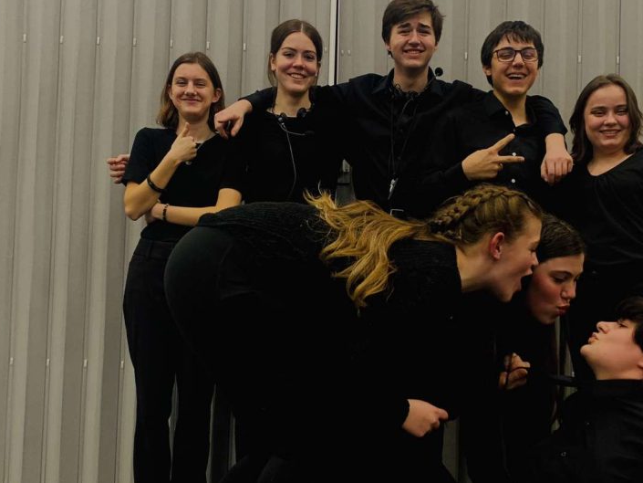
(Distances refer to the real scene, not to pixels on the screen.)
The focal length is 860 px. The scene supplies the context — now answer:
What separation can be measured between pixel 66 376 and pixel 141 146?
81cm

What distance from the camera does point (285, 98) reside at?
7.84ft

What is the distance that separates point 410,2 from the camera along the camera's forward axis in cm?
226

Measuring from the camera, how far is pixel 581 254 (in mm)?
1748

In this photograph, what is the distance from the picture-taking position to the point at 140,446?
8.14ft

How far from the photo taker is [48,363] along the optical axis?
2.85 m

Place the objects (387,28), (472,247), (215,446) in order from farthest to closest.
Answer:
(215,446) > (387,28) > (472,247)

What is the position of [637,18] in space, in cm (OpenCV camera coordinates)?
(104, -73, 282)

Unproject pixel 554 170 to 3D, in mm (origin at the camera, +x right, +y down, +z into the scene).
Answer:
(571, -174, 2087)

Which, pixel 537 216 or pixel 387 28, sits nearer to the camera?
pixel 537 216

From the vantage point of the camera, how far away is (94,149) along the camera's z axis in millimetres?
2903

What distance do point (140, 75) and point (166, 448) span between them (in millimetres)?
1225

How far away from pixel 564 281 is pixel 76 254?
1726 millimetres

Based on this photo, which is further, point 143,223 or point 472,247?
point 143,223

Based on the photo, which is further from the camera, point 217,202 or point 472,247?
point 217,202

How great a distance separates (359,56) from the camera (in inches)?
112

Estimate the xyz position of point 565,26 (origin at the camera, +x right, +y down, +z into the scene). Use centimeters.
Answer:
(80, -70, 282)

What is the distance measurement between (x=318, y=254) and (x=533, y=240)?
1.19 feet

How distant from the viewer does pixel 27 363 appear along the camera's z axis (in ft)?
9.35

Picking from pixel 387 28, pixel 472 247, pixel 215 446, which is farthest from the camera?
pixel 215 446

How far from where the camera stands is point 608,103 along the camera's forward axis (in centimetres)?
215

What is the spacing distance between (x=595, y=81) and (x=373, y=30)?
0.87 m

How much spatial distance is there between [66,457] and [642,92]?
2.21 m
